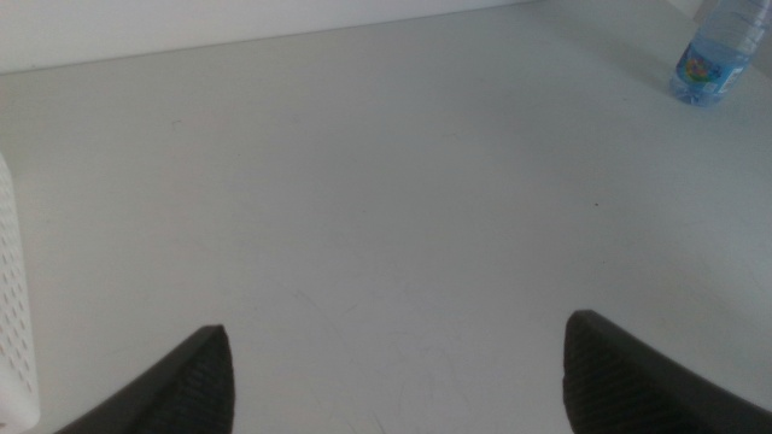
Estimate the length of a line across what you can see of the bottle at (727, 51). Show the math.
Physical size: about 6.0 cm
Edges: (697, 32), (746, 63)
Apparent size = sqrt((746 - 697)^2 + (63 - 32)^2) = 58 px
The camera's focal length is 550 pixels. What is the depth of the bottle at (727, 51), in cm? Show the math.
Depth = focal length * physical size / apparent size = 550 * 6.0 / 58 = 56.9 cm
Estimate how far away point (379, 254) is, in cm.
45.2
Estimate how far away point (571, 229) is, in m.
0.494
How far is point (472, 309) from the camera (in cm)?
42.6
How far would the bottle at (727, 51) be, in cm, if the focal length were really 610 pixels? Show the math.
Depth = focal length * physical size / apparent size = 610 * 6.0 / 58 = 63.1 cm
